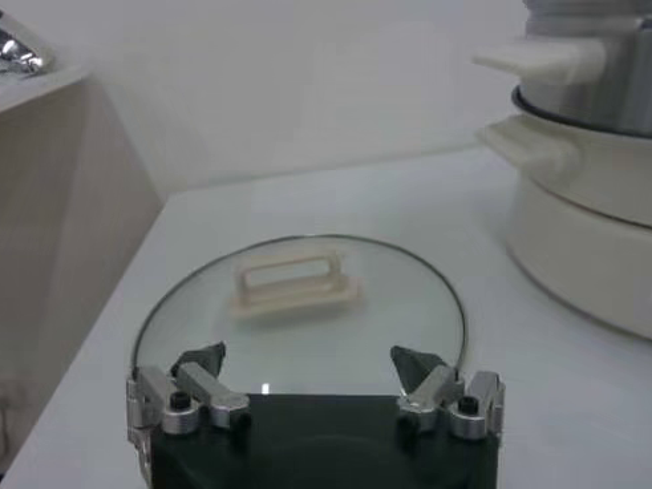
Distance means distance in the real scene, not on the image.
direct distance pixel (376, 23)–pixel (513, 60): 0.37 metres
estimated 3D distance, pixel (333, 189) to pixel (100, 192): 0.39 metres
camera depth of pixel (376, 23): 0.60 metres
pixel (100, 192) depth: 0.69 metres
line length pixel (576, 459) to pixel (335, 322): 0.19 metres
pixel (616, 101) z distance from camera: 0.27 metres
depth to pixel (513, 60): 0.28 metres
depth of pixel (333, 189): 0.61 metres
